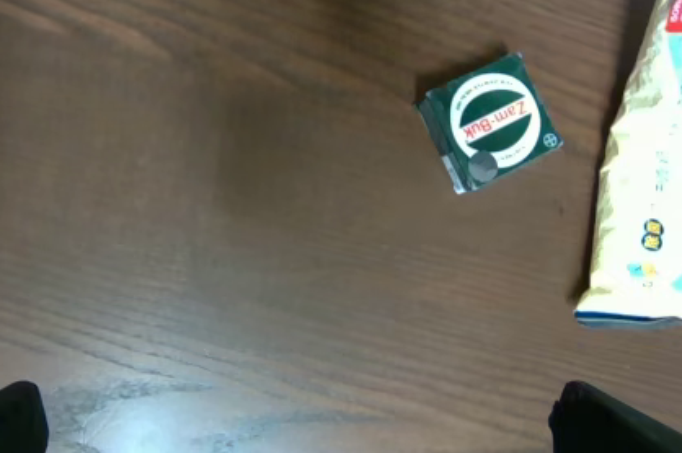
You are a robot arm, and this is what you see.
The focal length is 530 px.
How wide does the green packet near (x=483, y=113) measure? Tell me briefly.
=> roughly 6.6cm
What distance is the green packet near (x=483, y=113) from the camera at? Tell me briefly.
=> About 30.6cm from the camera.
